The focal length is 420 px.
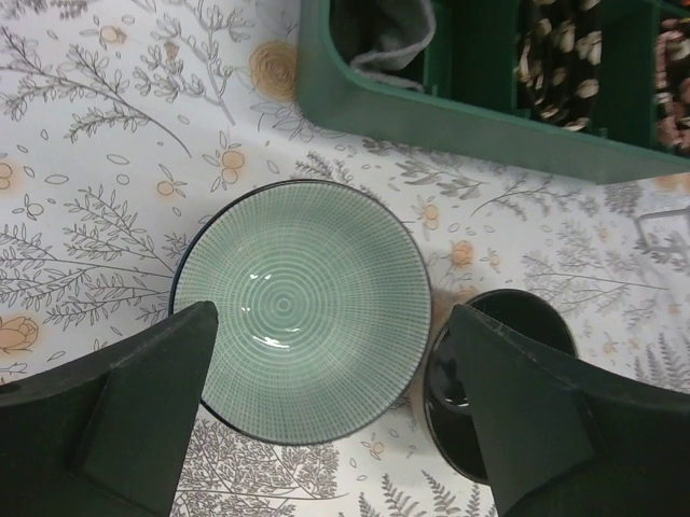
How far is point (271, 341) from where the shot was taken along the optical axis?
0.215m

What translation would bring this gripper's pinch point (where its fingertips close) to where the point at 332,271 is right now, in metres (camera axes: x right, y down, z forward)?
(-0.001, -0.013, 0.073)

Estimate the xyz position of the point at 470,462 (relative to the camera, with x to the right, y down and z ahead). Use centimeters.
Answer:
(7.8, 11.6, 24.3)

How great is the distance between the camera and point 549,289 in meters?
0.332

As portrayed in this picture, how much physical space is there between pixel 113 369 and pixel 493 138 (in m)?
0.239

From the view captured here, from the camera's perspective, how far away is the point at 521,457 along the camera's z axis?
9.5cm

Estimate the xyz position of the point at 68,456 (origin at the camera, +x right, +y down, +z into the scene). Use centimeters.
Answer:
(-4.5, 3.2, 7.0)

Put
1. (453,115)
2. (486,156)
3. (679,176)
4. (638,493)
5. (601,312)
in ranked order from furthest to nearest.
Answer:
(679,176), (601,312), (486,156), (453,115), (638,493)

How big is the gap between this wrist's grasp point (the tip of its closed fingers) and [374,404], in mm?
65

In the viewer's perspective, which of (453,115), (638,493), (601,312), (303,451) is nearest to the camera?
(638,493)

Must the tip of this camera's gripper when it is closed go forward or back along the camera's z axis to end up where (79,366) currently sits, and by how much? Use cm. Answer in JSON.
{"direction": "back", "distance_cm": 6.1}

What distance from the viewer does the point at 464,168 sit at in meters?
0.308

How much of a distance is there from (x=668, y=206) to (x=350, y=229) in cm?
35.0

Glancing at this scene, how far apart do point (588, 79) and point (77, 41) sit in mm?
299

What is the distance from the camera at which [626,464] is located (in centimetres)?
6.1

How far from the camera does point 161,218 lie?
0.782 feet

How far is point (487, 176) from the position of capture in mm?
315

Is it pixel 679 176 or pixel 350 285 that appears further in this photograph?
pixel 679 176

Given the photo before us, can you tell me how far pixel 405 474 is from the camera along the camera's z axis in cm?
28.4

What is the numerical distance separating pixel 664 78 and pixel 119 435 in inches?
15.75

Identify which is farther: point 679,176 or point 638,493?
point 679,176

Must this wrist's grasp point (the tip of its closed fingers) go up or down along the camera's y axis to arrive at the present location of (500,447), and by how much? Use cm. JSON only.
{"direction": "down", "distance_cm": 2.9}

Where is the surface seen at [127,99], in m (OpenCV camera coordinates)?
(-0.117, -0.091, 0.235)

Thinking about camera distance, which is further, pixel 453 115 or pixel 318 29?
pixel 453 115

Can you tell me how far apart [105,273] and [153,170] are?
63mm

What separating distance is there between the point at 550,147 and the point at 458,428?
18.6 centimetres

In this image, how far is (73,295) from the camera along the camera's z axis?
0.223 m
